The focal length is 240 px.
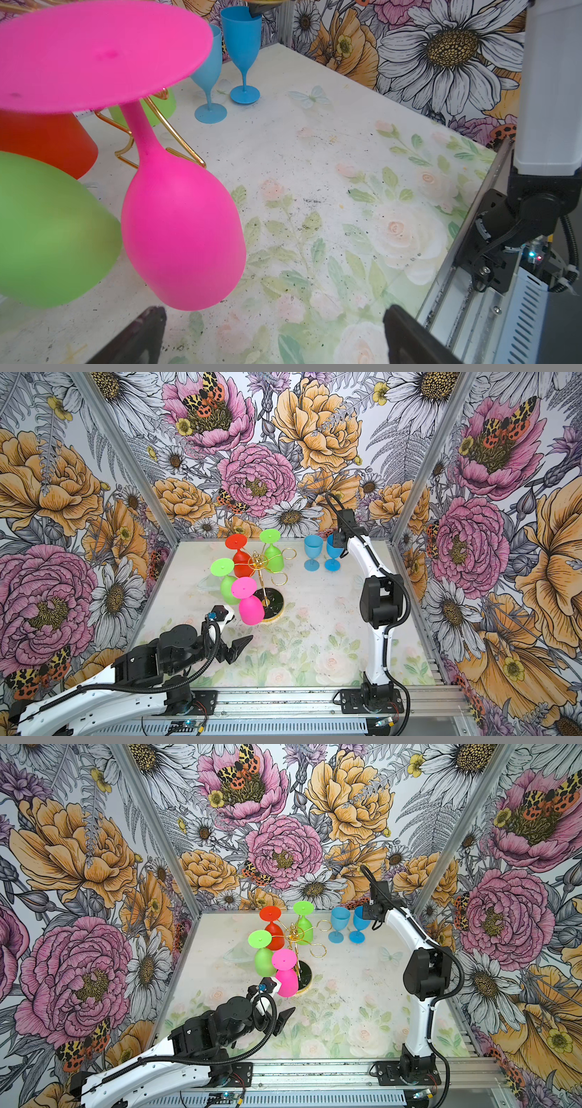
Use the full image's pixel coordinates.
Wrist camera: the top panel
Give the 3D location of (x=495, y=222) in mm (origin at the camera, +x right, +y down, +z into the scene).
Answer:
(323, 61, 401)

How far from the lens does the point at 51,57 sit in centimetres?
7.1

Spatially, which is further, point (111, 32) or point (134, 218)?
point (134, 218)

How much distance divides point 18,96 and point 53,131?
214mm

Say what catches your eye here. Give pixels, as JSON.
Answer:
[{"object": "pink wine glass", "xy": [179, 231]}]

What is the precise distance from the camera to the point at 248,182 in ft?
1.454

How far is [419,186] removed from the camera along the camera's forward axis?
0.485 meters

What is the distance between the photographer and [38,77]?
6.4cm

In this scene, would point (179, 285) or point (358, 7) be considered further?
point (358, 7)

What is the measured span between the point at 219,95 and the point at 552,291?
717 mm

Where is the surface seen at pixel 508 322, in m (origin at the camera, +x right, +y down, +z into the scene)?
(0.296, 0.181, 0.346)

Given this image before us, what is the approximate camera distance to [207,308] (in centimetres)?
30.4

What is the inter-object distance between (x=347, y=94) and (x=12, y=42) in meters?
0.668

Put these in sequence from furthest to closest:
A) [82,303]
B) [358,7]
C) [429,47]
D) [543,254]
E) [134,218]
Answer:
1. [358,7]
2. [429,47]
3. [543,254]
4. [82,303]
5. [134,218]

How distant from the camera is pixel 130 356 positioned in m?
0.070

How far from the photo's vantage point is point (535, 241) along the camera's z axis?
1.404 ft

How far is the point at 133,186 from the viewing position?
0.403 ft

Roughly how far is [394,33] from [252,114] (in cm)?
44.8
